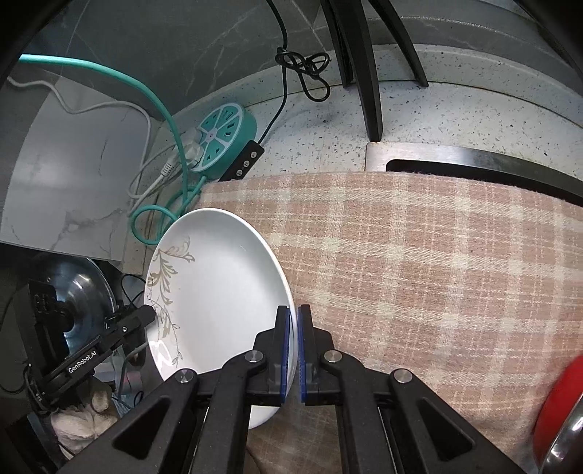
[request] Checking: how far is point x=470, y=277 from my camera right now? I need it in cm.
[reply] Approx. 11.3 cm.
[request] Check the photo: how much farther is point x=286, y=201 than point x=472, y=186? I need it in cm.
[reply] Approx. 7.1 cm.
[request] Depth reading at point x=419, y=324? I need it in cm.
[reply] Approx. 12.6 cm.
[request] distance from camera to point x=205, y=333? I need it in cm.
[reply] Approx. 19.2 cm.
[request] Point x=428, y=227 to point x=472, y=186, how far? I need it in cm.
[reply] Approx. 4.9 cm.
